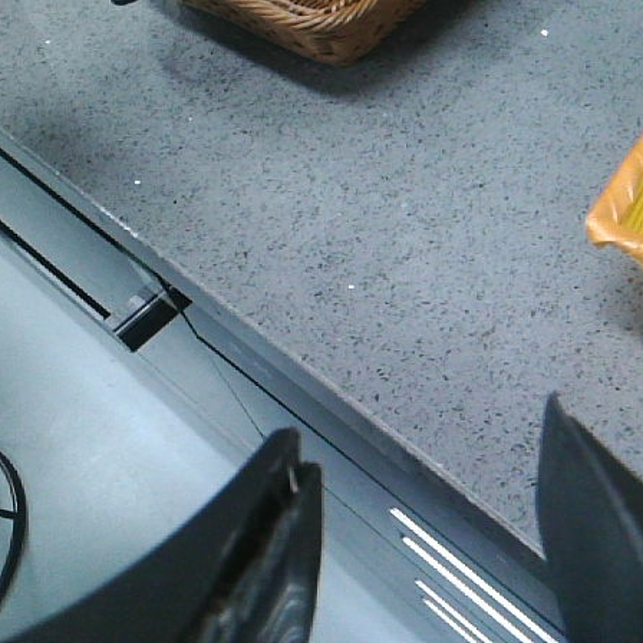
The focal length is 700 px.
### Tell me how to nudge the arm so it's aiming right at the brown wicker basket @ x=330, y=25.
It needs 2.0 inches to the left and 2.6 inches up.

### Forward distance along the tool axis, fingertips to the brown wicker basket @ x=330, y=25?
It's 13.5 inches.

